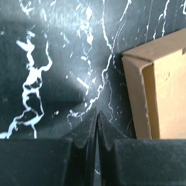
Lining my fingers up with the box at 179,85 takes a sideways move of 77 mm right.
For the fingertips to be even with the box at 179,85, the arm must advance 16 mm.
